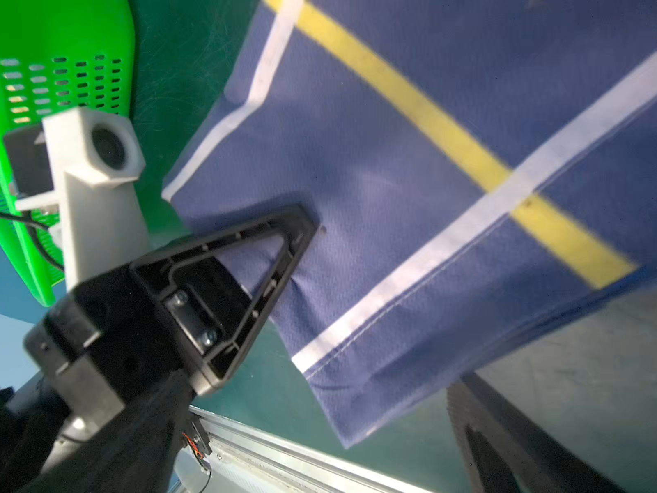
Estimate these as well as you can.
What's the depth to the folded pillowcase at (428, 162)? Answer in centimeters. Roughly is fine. Depth: 12 cm.
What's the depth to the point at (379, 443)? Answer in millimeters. Around 210 mm.
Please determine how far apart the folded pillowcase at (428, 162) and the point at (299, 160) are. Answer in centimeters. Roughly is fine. roughly 5 cm
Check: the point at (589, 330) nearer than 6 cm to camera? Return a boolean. False
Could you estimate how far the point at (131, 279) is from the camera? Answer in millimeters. Roughly 117 mm from the viewpoint.
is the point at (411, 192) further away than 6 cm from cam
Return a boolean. True
